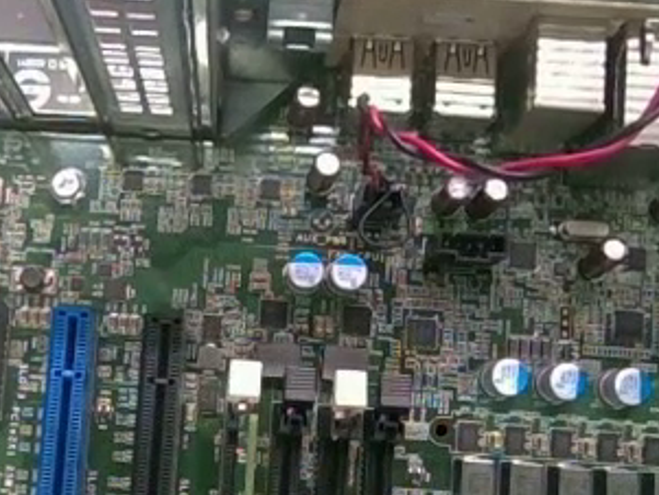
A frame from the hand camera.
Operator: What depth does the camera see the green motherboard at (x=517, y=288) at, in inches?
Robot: roughly 8.2 inches
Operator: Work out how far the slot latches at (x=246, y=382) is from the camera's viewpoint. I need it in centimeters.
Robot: roughly 17.6 centimeters
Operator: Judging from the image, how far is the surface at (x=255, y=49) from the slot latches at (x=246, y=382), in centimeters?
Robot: roughly 7.4 centimeters
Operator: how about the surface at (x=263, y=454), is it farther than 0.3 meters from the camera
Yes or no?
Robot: no
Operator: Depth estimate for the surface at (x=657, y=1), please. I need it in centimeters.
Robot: roughly 18.5 centimeters
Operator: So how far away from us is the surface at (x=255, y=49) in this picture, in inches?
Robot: roughly 7.8 inches
